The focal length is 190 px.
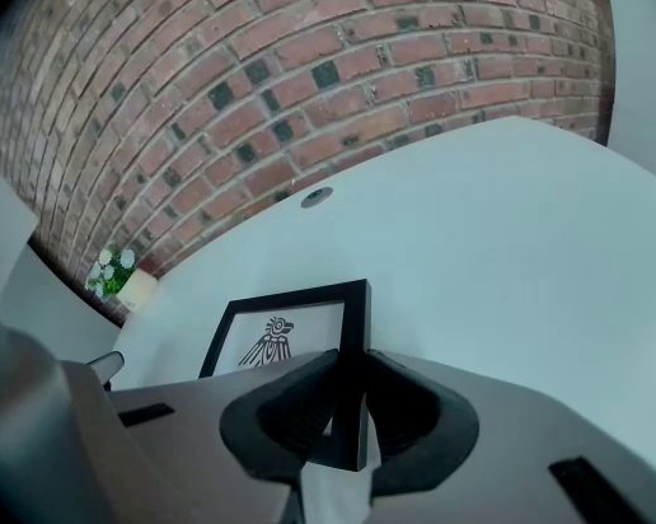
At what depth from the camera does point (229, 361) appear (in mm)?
143

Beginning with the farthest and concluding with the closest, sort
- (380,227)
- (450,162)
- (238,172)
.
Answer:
(238,172) → (450,162) → (380,227)

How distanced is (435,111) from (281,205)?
0.364m

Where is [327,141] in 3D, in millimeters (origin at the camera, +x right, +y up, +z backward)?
(-6, 230, -335)

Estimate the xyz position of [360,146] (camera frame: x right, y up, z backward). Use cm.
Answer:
(5.9, 22.8, -34.3)

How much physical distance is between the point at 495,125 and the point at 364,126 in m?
0.265

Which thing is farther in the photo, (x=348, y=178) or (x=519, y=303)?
(x=348, y=178)

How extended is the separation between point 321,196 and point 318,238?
110mm

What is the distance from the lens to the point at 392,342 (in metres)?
0.116

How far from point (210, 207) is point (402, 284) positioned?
17.51 inches

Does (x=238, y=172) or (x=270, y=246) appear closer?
(x=270, y=246)

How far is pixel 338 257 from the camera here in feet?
0.631

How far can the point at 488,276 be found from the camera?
0.353 feet

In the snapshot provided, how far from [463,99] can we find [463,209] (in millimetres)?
335

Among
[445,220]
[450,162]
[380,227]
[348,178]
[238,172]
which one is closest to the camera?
[445,220]

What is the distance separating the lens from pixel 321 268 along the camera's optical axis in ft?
0.636

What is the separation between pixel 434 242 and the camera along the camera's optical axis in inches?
5.88

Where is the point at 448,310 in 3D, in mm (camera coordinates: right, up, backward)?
(78, -33, -110)

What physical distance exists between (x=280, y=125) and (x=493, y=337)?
1.364 ft

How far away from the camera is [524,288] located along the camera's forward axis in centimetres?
8.9

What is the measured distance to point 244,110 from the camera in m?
0.284

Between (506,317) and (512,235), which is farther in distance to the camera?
(512,235)

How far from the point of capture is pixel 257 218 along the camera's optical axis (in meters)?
0.383
